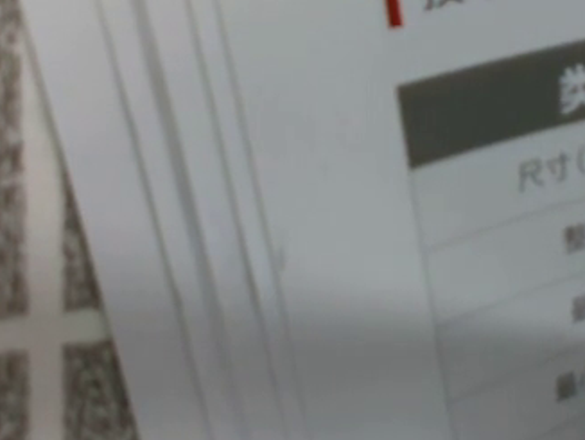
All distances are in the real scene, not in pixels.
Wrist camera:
The Euclidean distance from the spot at pixel (325, 97) to the spot at pixel (487, 376) measures 0.030 m.
The range from the camera to the spot at pixel (65, 198) is 0.086 m.
As far as I can tell, the spot at pixel (295, 18) is 0.084 m from the camera.
